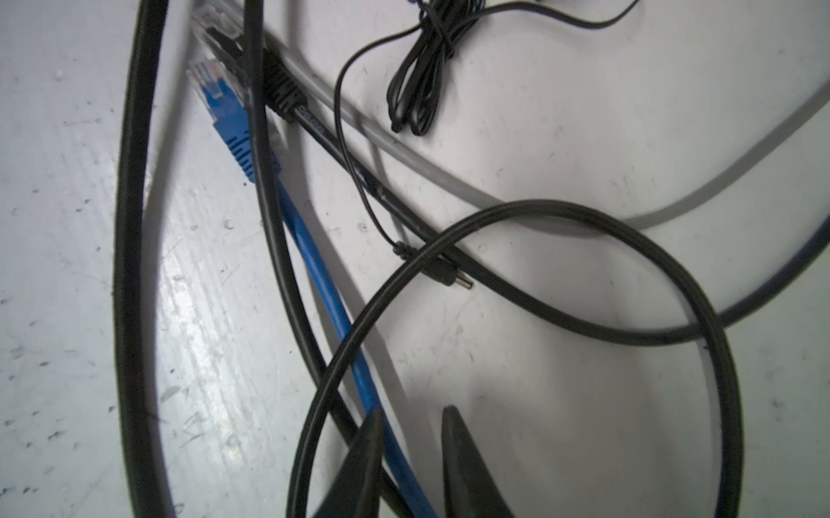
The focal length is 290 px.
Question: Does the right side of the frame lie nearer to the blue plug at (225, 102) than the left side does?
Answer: no

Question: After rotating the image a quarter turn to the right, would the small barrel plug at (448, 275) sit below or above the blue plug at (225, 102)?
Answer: below

